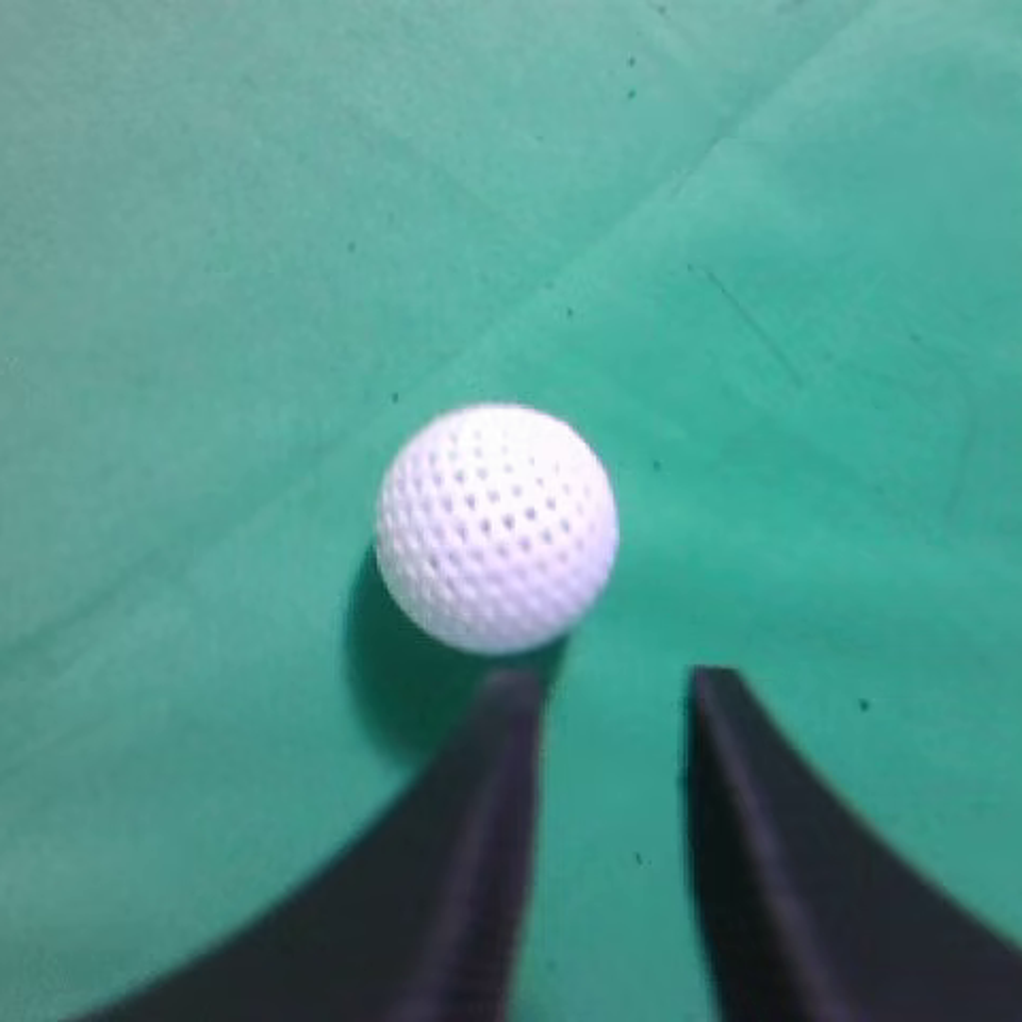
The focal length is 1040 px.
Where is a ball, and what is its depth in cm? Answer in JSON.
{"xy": [497, 505], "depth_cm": 15.2}
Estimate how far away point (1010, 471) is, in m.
0.218
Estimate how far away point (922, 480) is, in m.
0.213
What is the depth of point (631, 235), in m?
0.201
